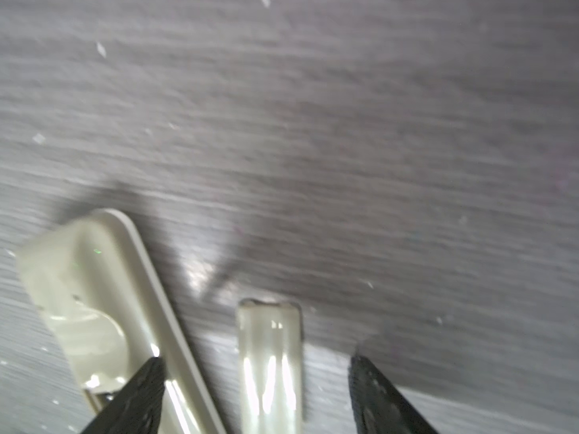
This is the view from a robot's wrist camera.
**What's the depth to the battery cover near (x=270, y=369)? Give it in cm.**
10.2cm.

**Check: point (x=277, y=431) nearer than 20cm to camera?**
yes

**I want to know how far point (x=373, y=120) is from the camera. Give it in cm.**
I'd estimate 7.9cm.

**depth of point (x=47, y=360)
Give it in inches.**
Its depth is about 4.9in.

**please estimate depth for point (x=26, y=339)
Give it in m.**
0.122m.

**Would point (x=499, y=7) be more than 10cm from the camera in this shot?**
no

